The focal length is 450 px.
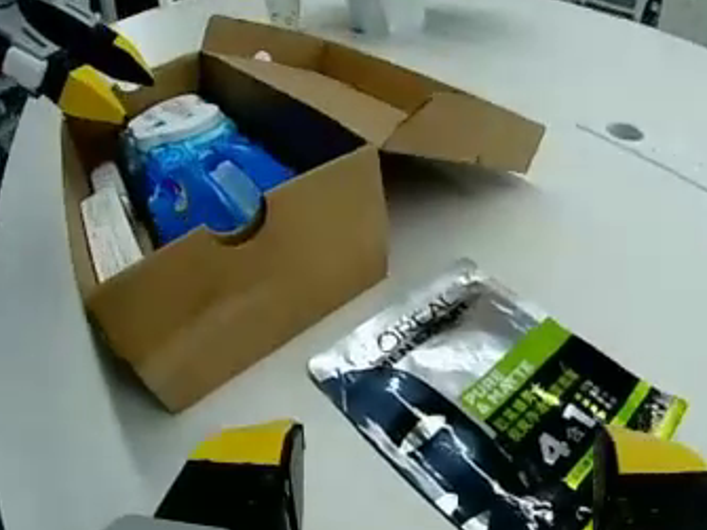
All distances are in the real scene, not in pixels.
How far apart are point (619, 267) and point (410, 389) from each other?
0.16 meters

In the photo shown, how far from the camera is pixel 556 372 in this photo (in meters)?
0.21

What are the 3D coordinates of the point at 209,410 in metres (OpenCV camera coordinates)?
(-0.077, 0.076, 0.217)

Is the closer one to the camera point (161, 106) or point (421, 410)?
point (421, 410)

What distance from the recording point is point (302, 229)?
0.21 metres

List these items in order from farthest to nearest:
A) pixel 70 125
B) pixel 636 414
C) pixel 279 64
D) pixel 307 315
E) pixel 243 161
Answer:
pixel 279 64 → pixel 70 125 → pixel 243 161 → pixel 307 315 → pixel 636 414

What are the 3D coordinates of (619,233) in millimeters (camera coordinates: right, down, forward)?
(185, -20, 273)

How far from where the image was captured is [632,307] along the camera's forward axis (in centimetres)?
22.7

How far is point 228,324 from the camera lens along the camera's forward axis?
20.9 cm

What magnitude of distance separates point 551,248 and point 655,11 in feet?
10.27

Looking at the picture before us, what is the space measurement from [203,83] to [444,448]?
1.269 ft

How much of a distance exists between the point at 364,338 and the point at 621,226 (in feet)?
0.65

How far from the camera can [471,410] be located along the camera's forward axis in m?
0.20

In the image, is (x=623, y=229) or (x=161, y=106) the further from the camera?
(x=161, y=106)

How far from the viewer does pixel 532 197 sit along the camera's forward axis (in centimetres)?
31.1

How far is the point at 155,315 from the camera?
0.18m

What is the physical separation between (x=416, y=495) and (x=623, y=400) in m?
0.11

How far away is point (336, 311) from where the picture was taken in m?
0.26

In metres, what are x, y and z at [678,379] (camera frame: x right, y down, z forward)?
(0.169, 0.067, 0.187)

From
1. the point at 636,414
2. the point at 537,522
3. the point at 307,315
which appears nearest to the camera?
the point at 537,522

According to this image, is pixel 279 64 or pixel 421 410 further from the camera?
pixel 279 64

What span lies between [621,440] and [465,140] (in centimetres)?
18.9

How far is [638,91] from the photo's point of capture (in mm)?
447
